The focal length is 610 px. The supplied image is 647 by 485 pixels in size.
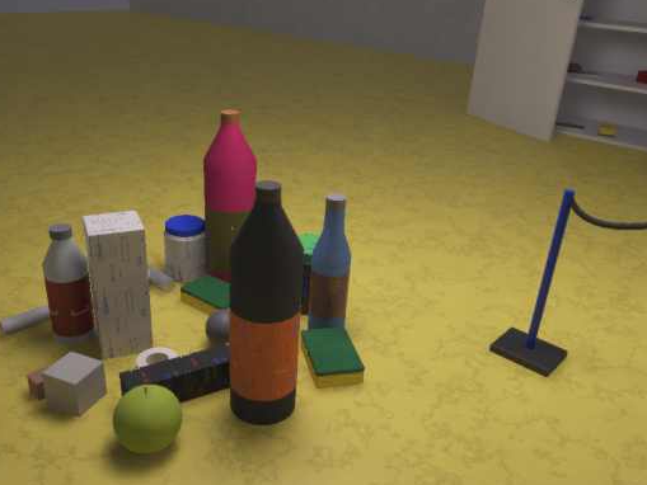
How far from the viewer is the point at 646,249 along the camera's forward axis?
4.475 ft

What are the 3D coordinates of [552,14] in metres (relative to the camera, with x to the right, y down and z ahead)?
(0.765, -0.762, 2.061)

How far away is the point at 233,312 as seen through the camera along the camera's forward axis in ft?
2.375

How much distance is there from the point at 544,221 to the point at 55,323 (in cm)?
111.5

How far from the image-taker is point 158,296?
104.5 cm

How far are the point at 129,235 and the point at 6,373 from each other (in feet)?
0.861

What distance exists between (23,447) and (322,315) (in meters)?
0.442

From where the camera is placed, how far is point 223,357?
82.1cm

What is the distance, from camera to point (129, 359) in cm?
87.8

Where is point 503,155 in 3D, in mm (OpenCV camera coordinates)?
(583, -281, 1979)

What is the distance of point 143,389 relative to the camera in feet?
2.332

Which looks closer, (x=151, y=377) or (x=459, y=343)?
(x=151, y=377)

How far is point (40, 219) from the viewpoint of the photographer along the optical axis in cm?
130.5

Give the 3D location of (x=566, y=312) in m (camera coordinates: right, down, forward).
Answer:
(0.432, 0.126, 1.085)

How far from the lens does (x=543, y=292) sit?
90.3cm

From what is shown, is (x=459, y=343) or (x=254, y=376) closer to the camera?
(x=254, y=376)

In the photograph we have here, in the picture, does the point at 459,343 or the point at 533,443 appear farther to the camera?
the point at 459,343

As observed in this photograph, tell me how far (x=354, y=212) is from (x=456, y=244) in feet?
0.864

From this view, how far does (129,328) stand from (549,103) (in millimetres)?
1750

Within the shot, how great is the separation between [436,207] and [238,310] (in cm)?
90.6

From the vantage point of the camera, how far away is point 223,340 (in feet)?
2.938
